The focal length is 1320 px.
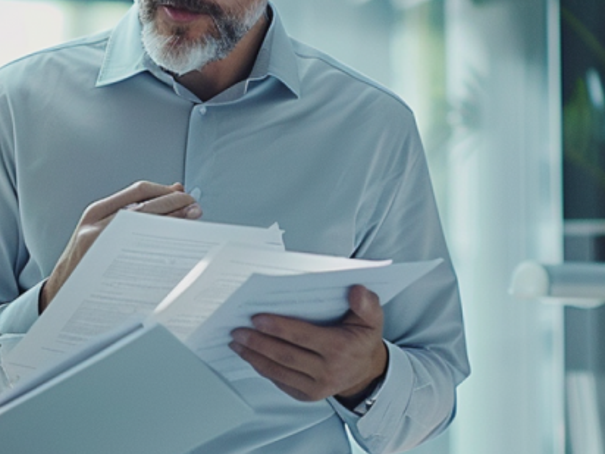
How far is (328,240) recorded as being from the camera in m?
1.82

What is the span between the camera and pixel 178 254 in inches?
50.9

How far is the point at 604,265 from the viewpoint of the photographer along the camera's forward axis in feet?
10.5

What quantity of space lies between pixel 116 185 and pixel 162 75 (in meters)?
0.17

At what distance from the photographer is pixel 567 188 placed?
3.97 meters

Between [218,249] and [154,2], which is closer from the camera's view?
[218,249]

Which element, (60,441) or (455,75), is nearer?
(60,441)

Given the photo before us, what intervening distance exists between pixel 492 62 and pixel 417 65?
25cm

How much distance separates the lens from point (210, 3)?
1771 mm

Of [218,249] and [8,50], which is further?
[8,50]

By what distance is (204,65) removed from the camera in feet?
5.96

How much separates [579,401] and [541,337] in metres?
0.26

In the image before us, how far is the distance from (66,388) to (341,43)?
123 inches

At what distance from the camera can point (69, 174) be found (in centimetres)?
179

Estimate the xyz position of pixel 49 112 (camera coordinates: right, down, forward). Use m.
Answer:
(-0.35, -0.16, 1.82)

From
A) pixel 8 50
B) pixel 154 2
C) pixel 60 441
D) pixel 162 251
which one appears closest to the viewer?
pixel 60 441

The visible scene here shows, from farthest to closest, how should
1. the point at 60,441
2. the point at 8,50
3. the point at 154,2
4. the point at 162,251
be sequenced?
the point at 8,50 → the point at 154,2 → the point at 162,251 → the point at 60,441

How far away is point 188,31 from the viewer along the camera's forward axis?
177 cm

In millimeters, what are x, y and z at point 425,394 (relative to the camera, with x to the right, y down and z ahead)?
(158, 217, 1740)

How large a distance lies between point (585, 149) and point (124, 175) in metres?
2.38

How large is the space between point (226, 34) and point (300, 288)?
2.31 feet

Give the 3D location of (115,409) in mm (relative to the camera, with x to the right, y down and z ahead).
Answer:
(-147, 142, 1031)

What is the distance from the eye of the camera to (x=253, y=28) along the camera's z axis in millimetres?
1883
